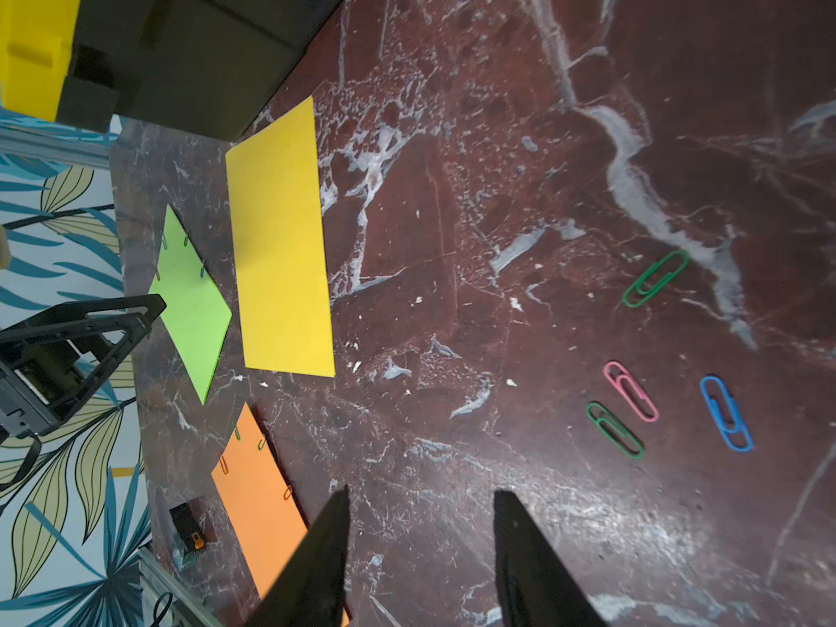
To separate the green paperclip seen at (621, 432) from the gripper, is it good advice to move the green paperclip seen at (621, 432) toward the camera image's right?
yes

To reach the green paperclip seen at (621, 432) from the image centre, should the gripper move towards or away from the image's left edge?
away from

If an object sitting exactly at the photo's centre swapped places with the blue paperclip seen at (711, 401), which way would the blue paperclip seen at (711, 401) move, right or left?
left

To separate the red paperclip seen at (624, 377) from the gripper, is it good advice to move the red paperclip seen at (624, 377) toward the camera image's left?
no

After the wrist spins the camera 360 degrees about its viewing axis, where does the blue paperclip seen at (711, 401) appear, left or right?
right

